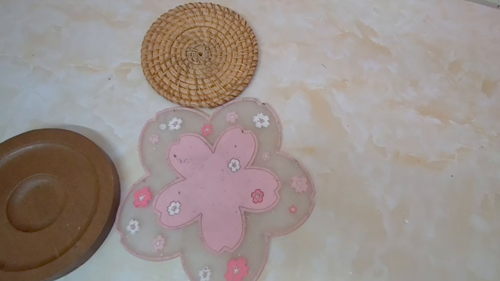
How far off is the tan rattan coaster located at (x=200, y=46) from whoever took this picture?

Roughly 27.0 cm from the viewpoint.

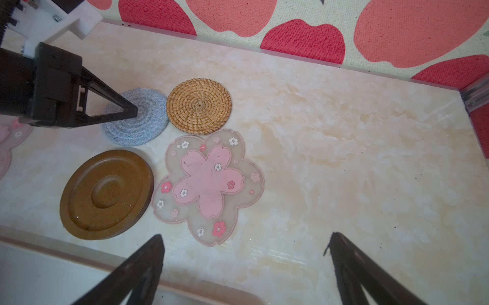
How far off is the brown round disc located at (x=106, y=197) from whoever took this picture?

Roughly 23.0 cm from the viewpoint.

